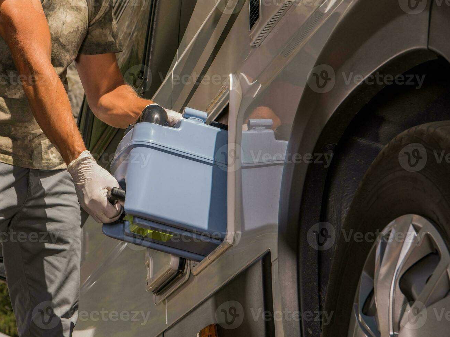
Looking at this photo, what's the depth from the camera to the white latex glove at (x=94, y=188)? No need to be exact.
Looks like 5 ft.
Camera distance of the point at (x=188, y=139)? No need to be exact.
5 ft, roughly.
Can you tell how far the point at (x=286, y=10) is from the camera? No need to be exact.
About 4 ft from the camera.
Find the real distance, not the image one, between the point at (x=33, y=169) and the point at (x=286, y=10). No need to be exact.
That's roughly 2 ft.
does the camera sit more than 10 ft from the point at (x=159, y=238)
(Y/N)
N.
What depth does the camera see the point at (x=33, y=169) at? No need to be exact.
Around 6 ft.
